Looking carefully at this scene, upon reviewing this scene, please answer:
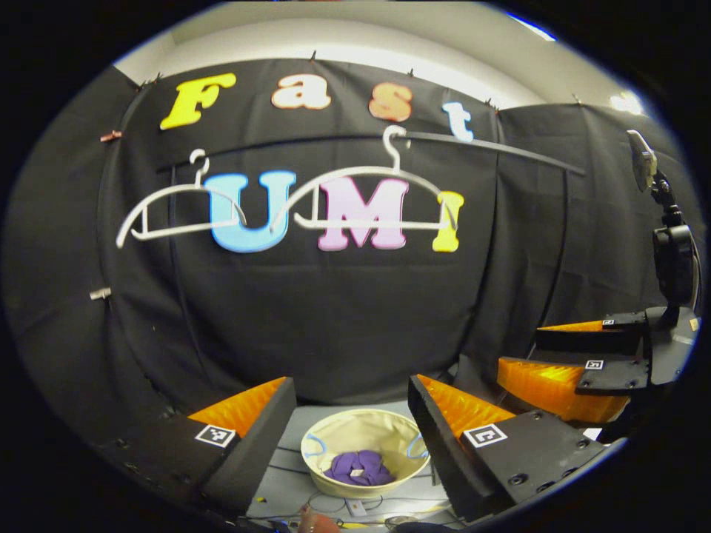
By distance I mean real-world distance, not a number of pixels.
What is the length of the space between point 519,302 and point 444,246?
446mm

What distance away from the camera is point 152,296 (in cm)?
68.7

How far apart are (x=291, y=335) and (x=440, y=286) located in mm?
663

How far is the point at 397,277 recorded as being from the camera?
92.3 cm

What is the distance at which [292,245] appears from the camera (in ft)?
2.633

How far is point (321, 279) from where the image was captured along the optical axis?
33.43 inches

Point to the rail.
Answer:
(508, 150)

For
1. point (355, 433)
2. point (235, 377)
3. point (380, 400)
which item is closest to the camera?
point (355, 433)

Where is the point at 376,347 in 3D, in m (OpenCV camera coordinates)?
(0.094, 0.404, 0.981)

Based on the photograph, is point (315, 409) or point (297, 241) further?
point (315, 409)

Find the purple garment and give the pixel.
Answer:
(360,468)

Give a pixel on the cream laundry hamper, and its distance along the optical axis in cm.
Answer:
(323, 437), 59.9 cm

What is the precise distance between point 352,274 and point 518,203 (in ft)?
2.598

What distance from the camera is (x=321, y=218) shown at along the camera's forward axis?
2.732ft

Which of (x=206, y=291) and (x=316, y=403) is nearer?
(x=206, y=291)

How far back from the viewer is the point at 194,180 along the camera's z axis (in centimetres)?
65.1

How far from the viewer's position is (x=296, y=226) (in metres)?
0.796

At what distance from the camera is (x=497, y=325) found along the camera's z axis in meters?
0.900

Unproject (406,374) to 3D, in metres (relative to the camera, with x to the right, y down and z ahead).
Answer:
(0.266, 0.626, 1.081)

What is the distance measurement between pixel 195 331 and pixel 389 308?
0.814 metres
